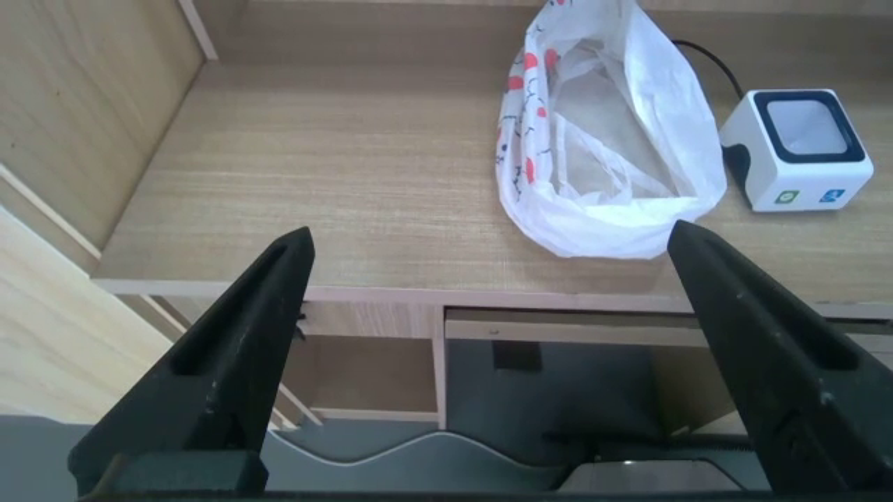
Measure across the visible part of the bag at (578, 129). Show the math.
Real size: about 20.5 cm
Opposite edges: (498, 129), (716, 129)
Size in pixels = 716 - 498 = 218 px
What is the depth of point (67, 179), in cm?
38.4
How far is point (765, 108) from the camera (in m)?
0.448
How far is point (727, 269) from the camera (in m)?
0.106
